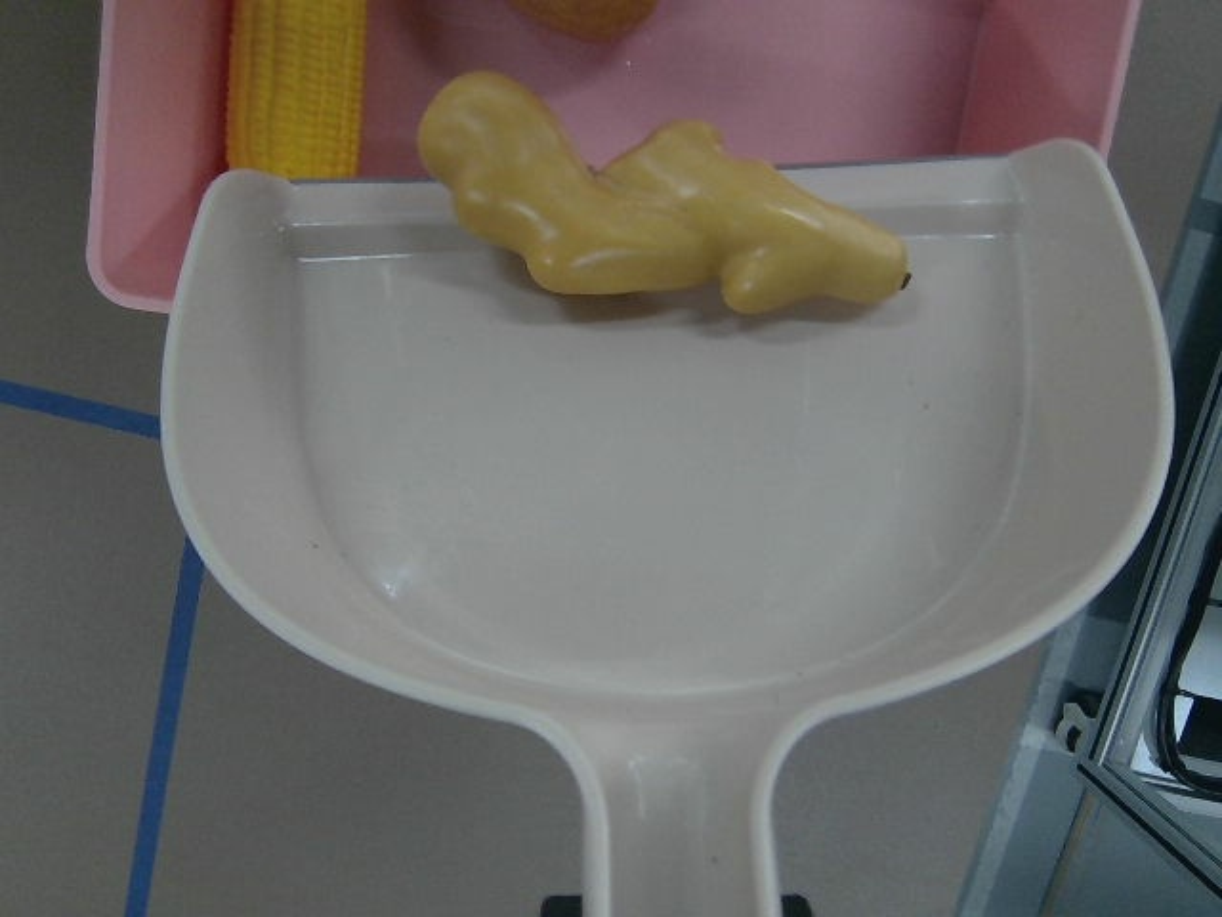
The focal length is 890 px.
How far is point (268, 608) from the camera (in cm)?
15.7
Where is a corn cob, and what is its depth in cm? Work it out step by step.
Location: (294, 48)
Edge pixels: (230, 85), (361, 90)
Size in the image = √((361 − 230)² + (90 − 85)²) = 131 px
Real size ≈ 4.8 cm
Depth = focal length × real size ÷ size in the image = 890 × 4.8 ÷ 131 = 32.6 cm
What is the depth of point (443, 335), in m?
0.23
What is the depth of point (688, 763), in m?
0.14
